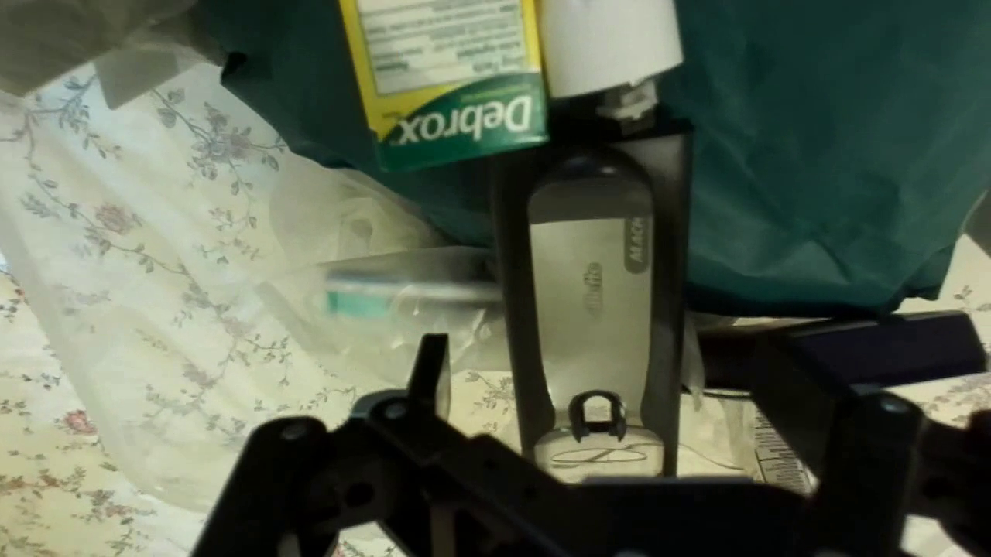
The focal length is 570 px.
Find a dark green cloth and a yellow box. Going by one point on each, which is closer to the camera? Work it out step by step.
Dark green cloth: pixel (813, 171), depth: about 15.9 cm
Yellow box: pixel (456, 85), depth: about 13.6 cm
Compare the depths: 13.6 < 15.9
Closer to the camera: yellow box
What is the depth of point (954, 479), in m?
0.111
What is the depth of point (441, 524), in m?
0.096
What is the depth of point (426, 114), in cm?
13.8
